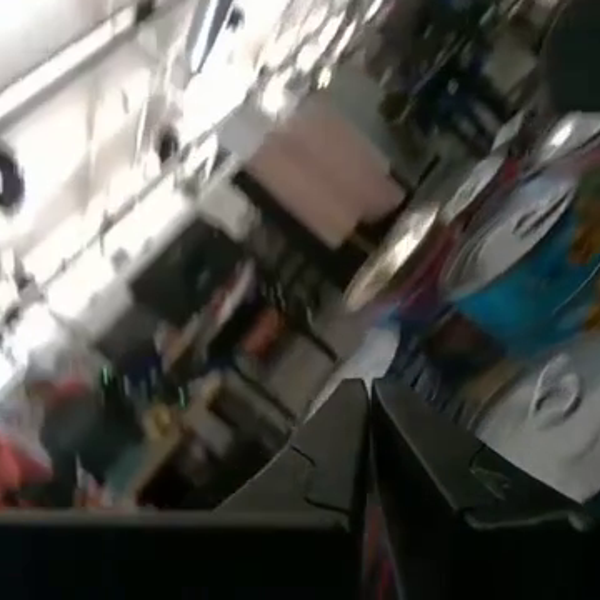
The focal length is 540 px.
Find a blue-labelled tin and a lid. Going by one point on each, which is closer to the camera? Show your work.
Blue-labelled tin: pixel (524, 282), depth ≈ 24.6 cm
Lid: pixel (499, 244), depth ≈ 27.8 cm
Depths: 24.6 < 27.8
Answer: blue-labelled tin
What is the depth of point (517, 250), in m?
0.252
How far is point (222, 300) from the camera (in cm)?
331.3
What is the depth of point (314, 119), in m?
4.497
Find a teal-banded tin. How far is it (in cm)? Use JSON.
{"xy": [590, 419], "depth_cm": 18.5}
